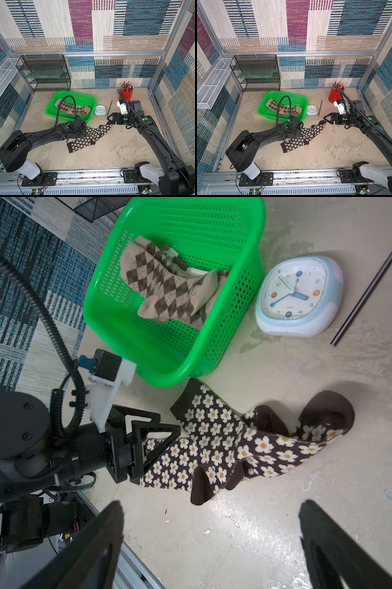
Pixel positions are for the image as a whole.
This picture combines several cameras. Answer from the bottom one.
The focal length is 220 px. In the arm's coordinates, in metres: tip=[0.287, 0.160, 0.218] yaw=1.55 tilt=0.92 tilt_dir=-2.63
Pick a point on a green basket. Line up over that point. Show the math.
Green basket: at (172, 376)
Going straight down, the gripper lands at: (309, 482)
Offset right in the picture ≈ -0.131 m
Offset up in the picture ≈ 0.118 m
Picture right, in the arm's axes = (cos(yaw), sin(yaw)) = (cos(1.55), sin(1.55)) = (0.021, 1.000)
Picture up, in the arm's axes = (-sin(yaw), cos(yaw)) = (-1.000, 0.021)
Move = offset right × picture right + offset up × picture up = -0.131 × (0.021, 1.000) + 0.118 × (-1.000, 0.021) = (-0.121, -0.129) m
New position = tip + move = (0.287, 0.160) + (-0.121, -0.129) = (0.166, 0.031) m
Distance to move = √((-0.121)² + (-0.129)²) = 0.177 m
Lined up before moving (within 0.02 m)? 0.177 ≥ 0.02, so no
